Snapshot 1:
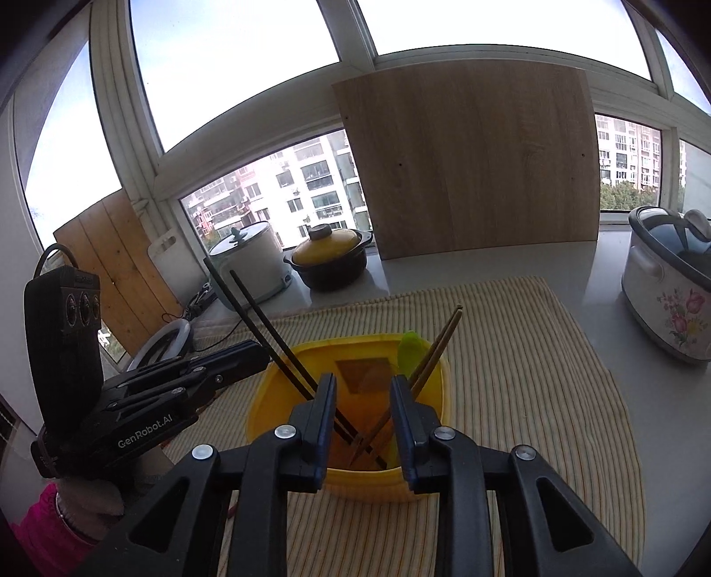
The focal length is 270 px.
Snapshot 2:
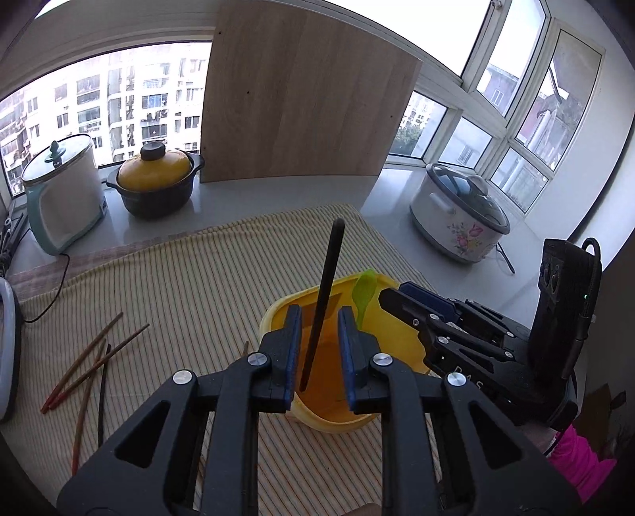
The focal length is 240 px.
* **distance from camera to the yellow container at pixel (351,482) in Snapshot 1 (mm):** 131
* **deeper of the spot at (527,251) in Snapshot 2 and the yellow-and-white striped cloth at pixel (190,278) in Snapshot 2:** spot at (527,251) in Snapshot 2
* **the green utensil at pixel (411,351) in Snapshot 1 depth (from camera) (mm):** 204
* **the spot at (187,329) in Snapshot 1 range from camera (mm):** 526
